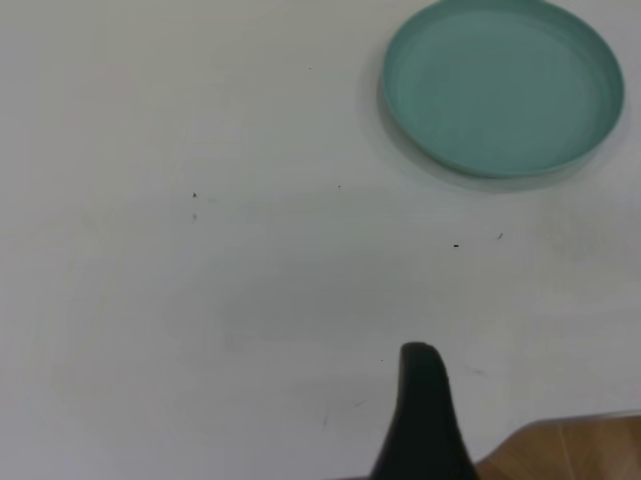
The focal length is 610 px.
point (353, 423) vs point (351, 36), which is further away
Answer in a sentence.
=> Point (351, 36), it's more distant.
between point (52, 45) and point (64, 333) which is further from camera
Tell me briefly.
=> Point (52, 45), by depth.
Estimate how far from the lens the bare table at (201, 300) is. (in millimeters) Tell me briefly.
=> Around 455 millimeters.
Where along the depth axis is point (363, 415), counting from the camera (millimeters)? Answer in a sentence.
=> That's 414 millimeters.
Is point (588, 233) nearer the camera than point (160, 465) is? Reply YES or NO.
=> NO
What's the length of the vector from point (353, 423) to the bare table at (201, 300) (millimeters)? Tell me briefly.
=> Close to 142 millimeters.
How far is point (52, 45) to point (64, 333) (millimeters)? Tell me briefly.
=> Best guess: 286 millimeters.
